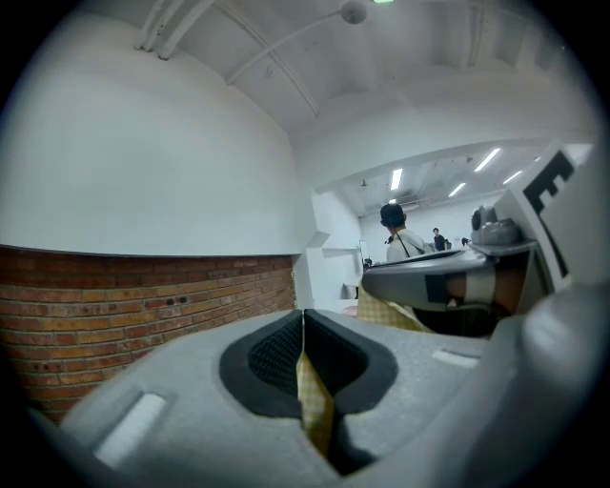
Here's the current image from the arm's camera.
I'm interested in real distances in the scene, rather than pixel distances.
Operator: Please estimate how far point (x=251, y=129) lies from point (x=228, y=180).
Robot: Approximately 686 mm
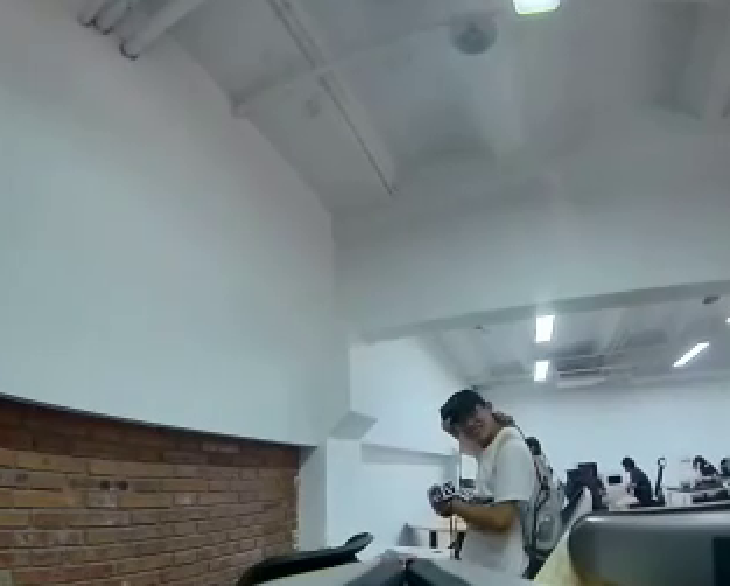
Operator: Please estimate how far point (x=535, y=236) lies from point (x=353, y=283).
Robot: Approximately 1190 mm
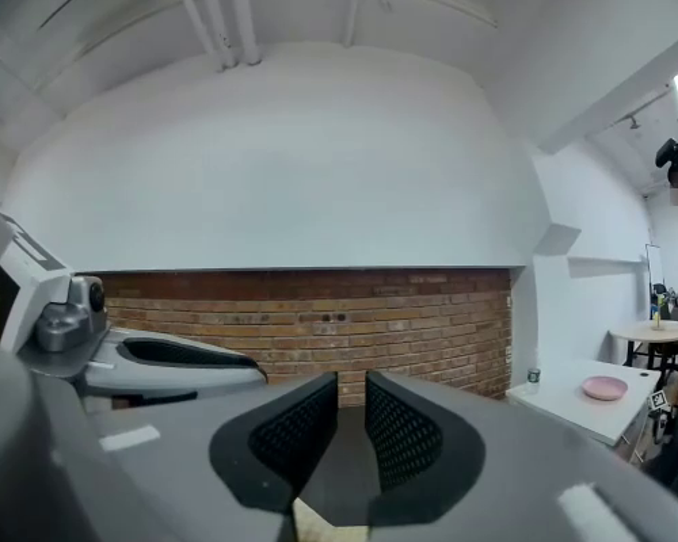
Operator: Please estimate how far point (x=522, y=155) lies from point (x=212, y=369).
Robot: Approximately 1541 mm
